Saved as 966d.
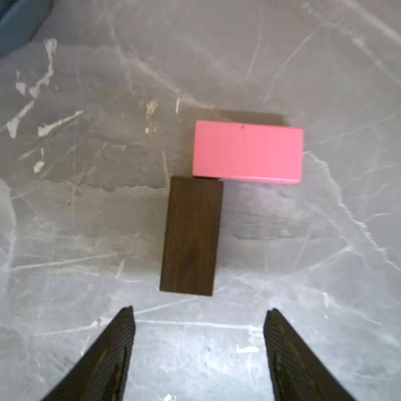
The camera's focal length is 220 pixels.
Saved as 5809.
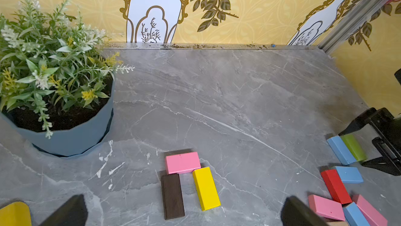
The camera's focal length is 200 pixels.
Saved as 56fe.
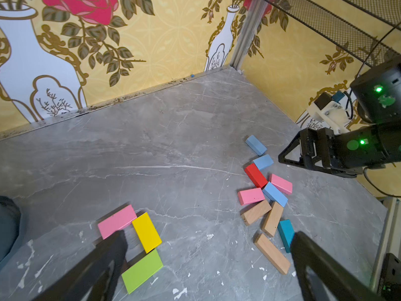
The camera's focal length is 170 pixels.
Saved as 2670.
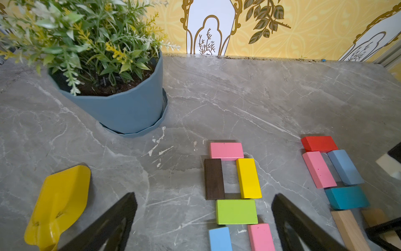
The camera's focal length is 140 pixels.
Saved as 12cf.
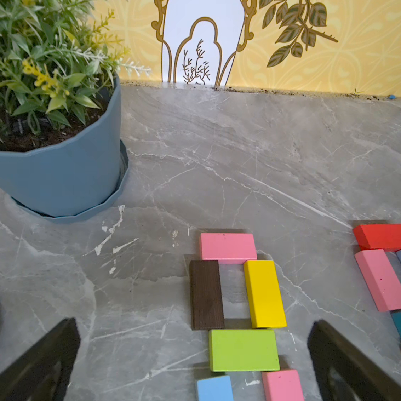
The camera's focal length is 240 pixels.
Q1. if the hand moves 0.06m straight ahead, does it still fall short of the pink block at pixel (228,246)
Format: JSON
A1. {"value": true}

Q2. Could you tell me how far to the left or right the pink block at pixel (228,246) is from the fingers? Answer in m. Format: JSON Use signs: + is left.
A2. {"left_m": -0.043}

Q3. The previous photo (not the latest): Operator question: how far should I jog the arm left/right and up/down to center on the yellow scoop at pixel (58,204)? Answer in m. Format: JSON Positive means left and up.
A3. {"left_m": 0.187, "up_m": -0.085}

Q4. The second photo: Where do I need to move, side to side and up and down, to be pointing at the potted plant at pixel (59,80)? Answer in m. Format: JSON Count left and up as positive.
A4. {"left_m": 0.124, "up_m": 0.004}

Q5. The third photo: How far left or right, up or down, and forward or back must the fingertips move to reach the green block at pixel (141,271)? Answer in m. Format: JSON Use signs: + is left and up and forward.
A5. {"left_m": 0.105, "up_m": -0.214, "forward_m": 0.099}

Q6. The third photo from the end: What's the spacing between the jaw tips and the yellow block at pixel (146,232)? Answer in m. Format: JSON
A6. {"value_m": 0.261}

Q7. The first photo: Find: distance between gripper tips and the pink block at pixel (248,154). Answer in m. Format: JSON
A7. {"value_m": 0.081}

